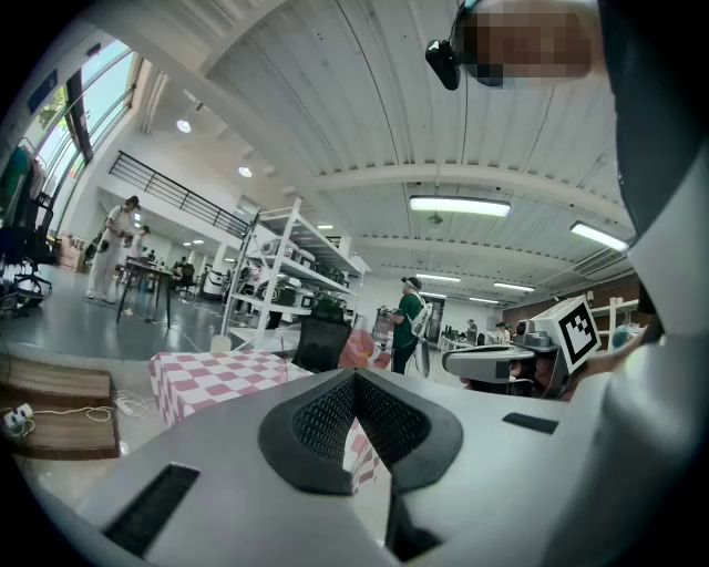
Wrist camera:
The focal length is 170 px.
In the real scene, the spot at (459, 185) and the spot at (350, 348) are separated by 9 feet, point to point.
The camera is separated from the spot at (336, 332) by 5 feet.
The actual distance between the spot at (408, 151) and the spot at (420, 220) is close to 5 feet.
Given the spot at (270, 150) and the spot at (350, 348), the farther one from the lens is the spot at (350, 348).
The image puts the spot at (400, 186) at a depth of 7 feet.
The image puts the spot at (408, 151) at a depth of 5 feet.
The image puts the spot at (420, 220) at a depth of 9 feet.
